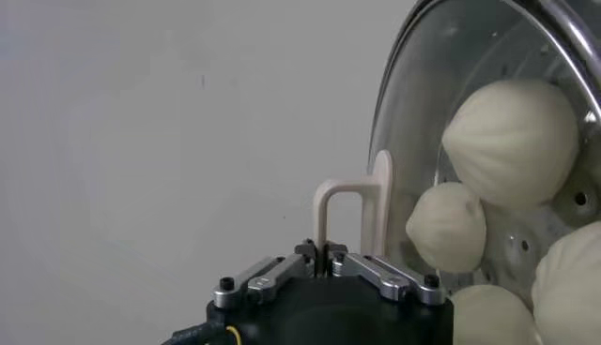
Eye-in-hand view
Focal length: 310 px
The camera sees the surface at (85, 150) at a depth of 51.8 cm.
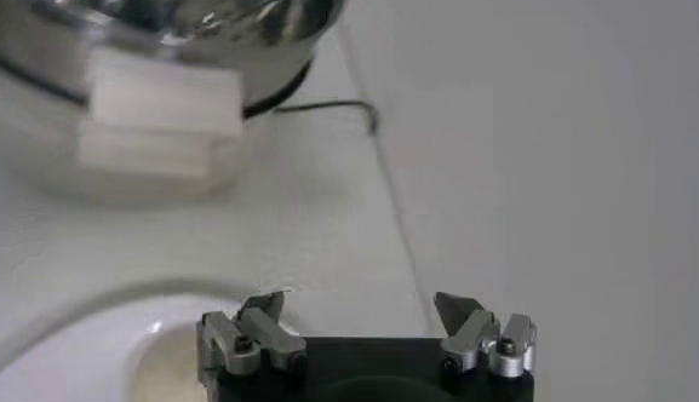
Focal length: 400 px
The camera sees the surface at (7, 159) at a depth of 32.7 cm.
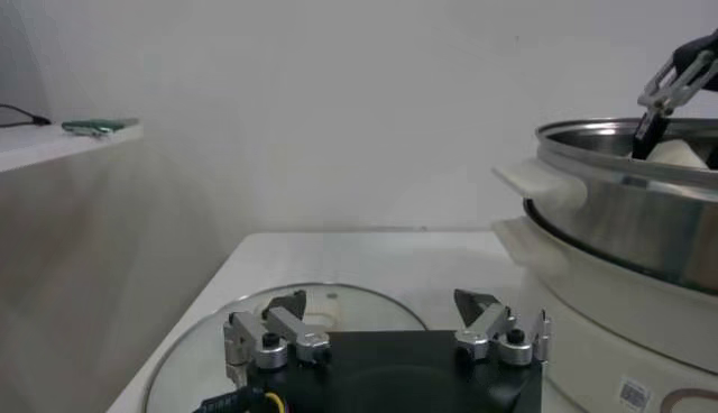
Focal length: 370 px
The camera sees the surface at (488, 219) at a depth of 66.5 cm.
